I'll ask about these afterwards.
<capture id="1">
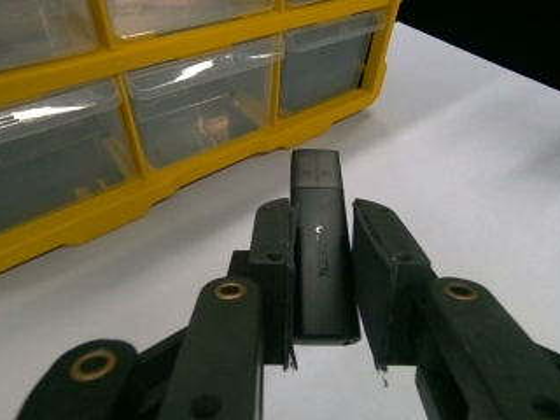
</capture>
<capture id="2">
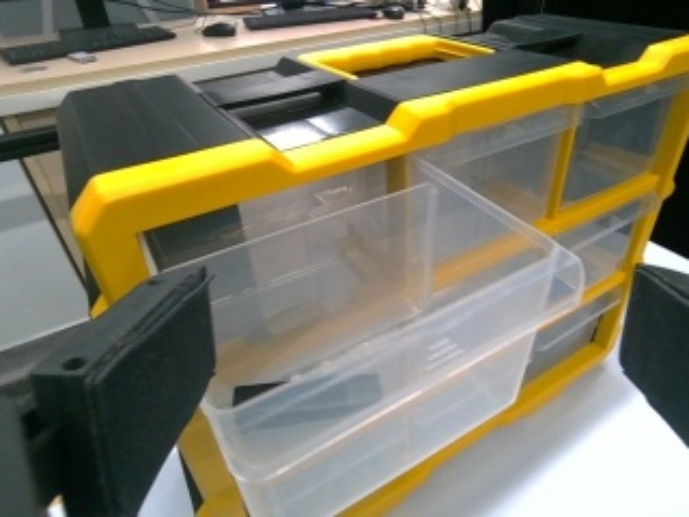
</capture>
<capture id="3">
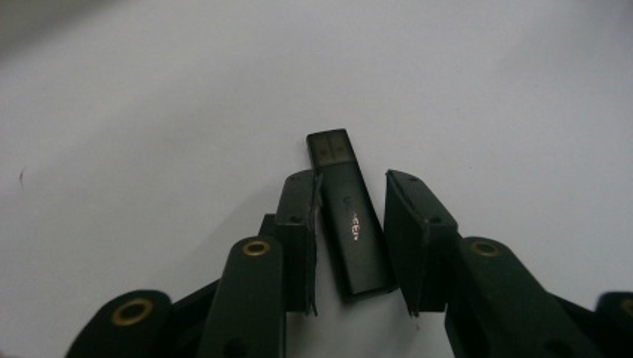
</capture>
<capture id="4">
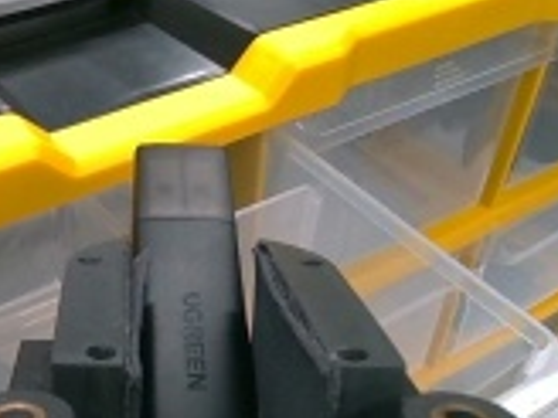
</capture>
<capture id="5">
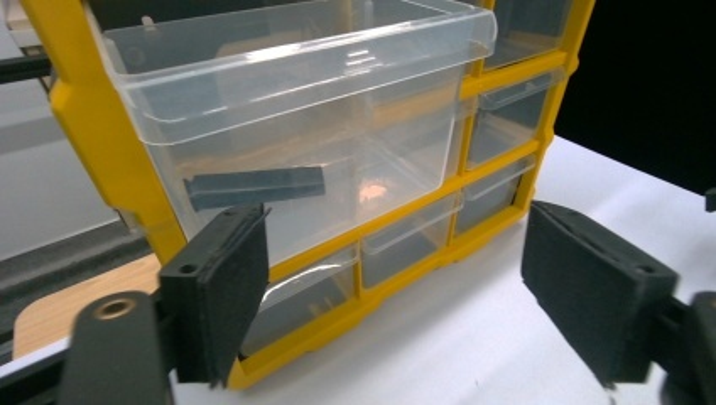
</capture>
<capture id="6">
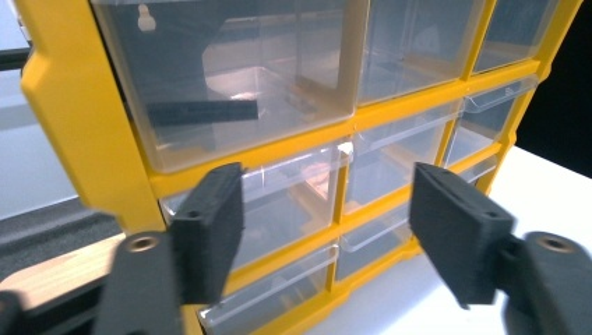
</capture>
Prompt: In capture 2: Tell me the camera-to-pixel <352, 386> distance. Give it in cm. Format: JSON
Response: {"value_cm": 11.4}

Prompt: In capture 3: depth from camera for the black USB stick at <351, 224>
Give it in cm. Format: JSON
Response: {"value_cm": 9.1}

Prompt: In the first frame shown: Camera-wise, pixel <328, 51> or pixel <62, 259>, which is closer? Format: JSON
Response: {"value": "pixel <62, 259>"}

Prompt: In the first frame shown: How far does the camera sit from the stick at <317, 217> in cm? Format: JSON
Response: {"value_cm": 9.8}

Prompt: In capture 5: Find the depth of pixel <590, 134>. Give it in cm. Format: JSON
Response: {"value_cm": 114.7}

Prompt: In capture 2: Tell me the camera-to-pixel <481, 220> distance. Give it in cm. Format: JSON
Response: {"value_cm": 17.7}

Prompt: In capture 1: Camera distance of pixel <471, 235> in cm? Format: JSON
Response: {"value_cm": 29.5}

